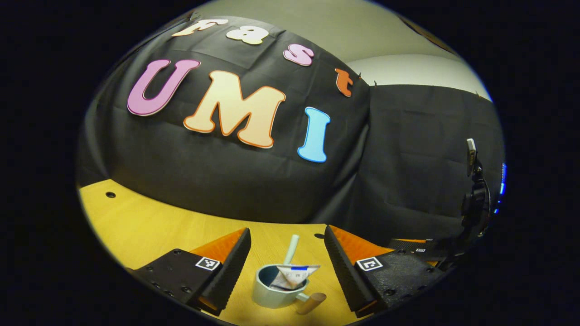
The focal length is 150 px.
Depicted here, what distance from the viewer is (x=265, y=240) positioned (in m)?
0.42

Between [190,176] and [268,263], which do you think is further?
[190,176]

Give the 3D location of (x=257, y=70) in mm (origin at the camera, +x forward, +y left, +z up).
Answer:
(491, 143, 481)

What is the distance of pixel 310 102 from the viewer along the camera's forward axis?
0.63 meters

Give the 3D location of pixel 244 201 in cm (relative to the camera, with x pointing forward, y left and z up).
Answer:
(53.1, 17.4, -15.1)

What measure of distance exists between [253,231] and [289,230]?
16.0 cm

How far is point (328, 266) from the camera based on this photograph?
0.31 m

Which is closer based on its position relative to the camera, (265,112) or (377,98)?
(265,112)

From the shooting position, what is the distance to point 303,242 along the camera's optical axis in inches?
18.16

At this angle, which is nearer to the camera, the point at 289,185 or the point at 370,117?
the point at 289,185

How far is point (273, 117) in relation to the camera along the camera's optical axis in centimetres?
54.8

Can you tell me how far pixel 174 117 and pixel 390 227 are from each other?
3.663 feet

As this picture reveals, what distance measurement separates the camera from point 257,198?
55.2 cm

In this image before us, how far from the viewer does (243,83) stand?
1.548ft

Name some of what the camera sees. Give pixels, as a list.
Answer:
- toothbrush [291, 249]
- toothpaste [295, 275]
- cup [275, 294]
- desktop [149, 226]

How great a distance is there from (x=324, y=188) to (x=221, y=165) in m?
0.49

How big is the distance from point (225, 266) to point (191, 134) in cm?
50.1

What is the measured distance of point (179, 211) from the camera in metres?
0.40
